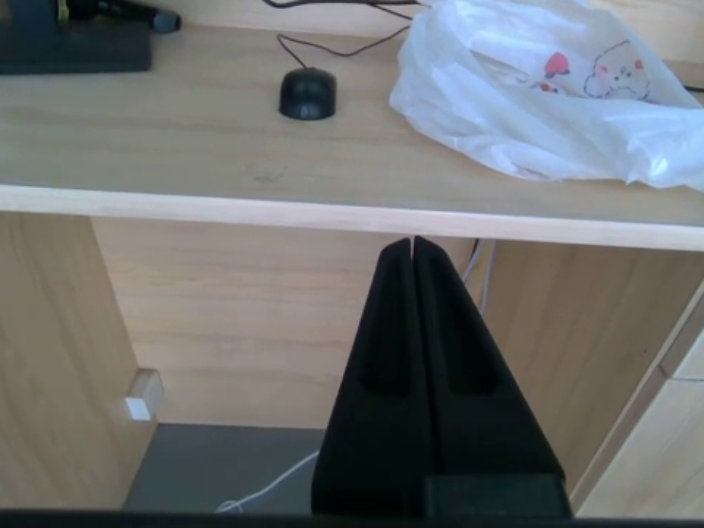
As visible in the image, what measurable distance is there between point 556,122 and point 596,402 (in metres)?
0.319

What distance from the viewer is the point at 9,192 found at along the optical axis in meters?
0.290

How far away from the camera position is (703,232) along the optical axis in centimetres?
26.5

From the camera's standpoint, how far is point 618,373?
443 mm

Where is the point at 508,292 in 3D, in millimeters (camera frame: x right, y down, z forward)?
(260, 49, 773)

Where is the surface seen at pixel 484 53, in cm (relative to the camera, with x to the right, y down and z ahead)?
(14.9, -23.7, 52.4)

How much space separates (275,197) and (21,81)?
34.8 cm

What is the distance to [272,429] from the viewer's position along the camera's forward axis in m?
1.211

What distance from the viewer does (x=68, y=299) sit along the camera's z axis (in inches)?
33.22

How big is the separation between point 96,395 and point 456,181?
2.973ft

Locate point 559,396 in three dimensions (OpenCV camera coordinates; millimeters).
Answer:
(257, 166, 567)

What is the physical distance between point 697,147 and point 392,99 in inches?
9.63

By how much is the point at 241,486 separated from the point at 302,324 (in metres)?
0.429

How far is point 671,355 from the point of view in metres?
0.376

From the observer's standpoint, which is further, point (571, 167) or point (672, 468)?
point (672, 468)

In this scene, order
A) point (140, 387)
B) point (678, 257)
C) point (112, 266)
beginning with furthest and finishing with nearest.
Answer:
point (140, 387) → point (112, 266) → point (678, 257)

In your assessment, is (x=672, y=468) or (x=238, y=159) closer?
(x=238, y=159)

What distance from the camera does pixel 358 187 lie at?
1.005 feet

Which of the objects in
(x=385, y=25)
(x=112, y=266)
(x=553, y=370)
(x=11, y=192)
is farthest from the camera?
(x=112, y=266)

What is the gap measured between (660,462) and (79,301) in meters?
0.919

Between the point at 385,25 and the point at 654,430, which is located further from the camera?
the point at 385,25

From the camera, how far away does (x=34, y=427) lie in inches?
30.54

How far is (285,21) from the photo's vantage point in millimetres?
688
